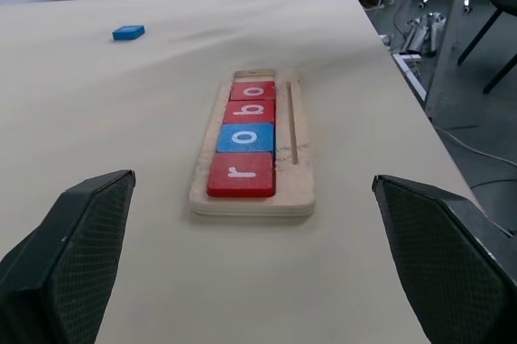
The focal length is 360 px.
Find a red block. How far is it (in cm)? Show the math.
Position in the image: (239, 175)
Endpoints: (209, 175), (273, 175)
Size in the image = 273 - 209 = 64 px
Real size: about 3.2 cm
Distance = focal length * real size / size in the image = 360 * 3.2 / 64 = 18.0 cm
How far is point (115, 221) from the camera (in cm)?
8.7
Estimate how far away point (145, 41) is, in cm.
42.3
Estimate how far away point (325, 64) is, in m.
0.313
